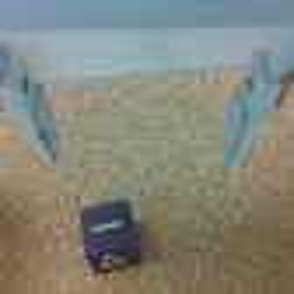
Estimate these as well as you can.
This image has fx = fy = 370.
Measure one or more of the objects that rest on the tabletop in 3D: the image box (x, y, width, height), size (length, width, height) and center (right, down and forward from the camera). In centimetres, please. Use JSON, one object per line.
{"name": "purple cube block", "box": [80, 200, 60, 73], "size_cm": [3.5, 3.4, 3.5], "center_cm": [-2.4, 6.4, 25.6]}

